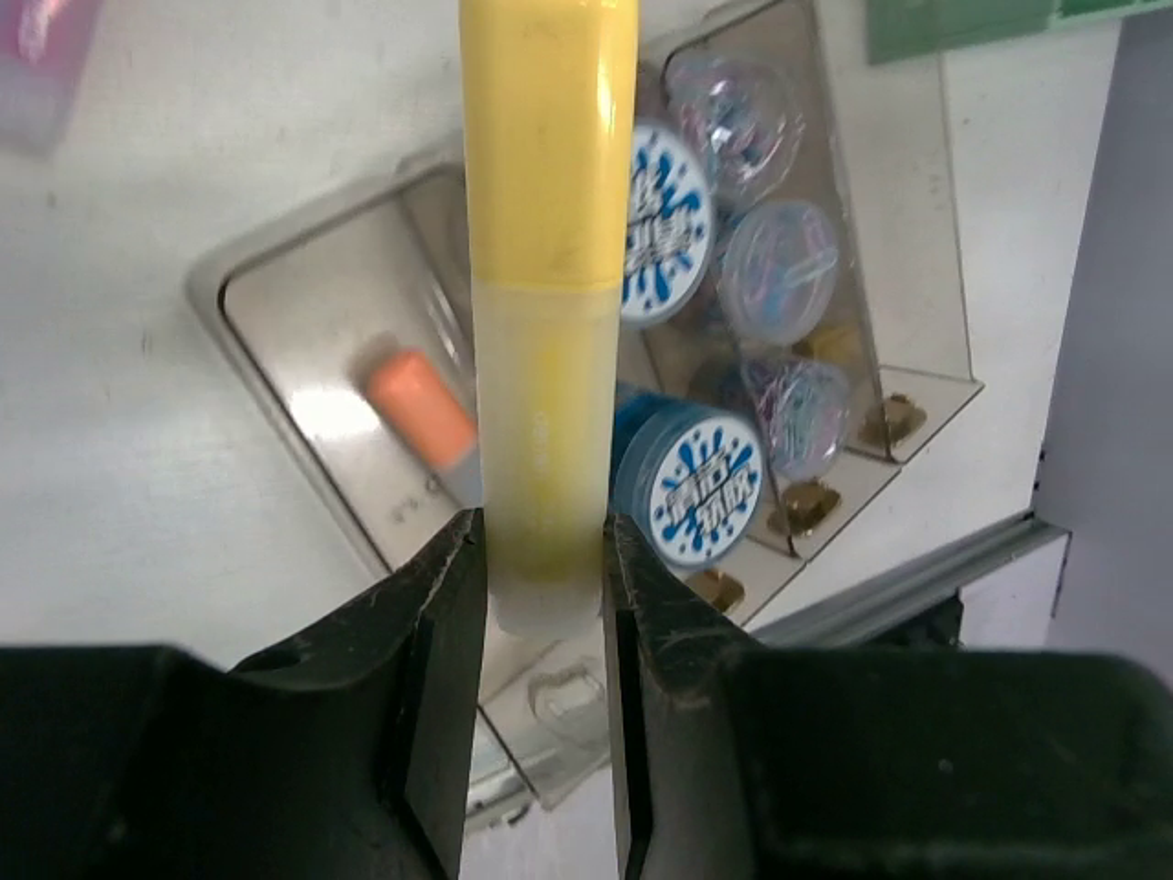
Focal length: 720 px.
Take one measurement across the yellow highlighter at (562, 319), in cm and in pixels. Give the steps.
Actual span ≈ 2.3 cm
Edge pixels: (475, 319), (618, 319)
Span in the image = 618 − 475 = 143 px
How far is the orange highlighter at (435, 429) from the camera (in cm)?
25.5
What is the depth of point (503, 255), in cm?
10.9
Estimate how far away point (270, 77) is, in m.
0.223
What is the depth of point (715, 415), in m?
0.269
